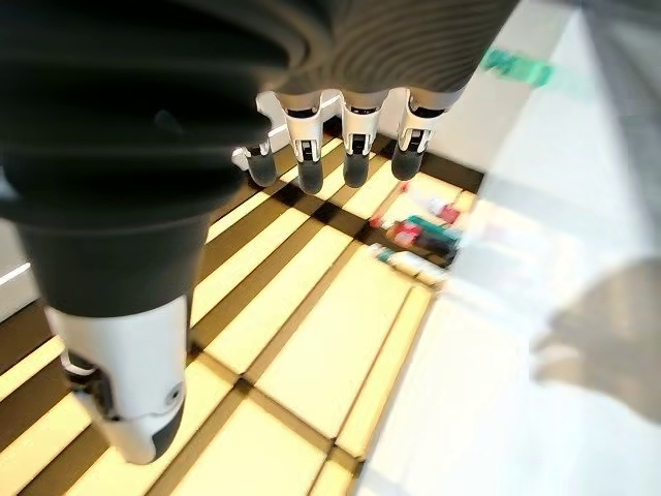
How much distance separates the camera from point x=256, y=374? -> Estimated at 68.1 cm.
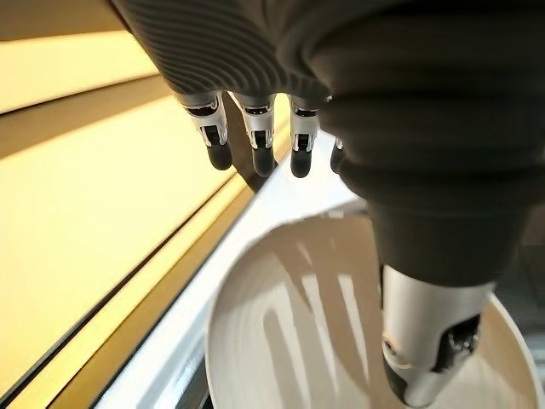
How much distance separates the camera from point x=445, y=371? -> Estimated at 7.2 cm.
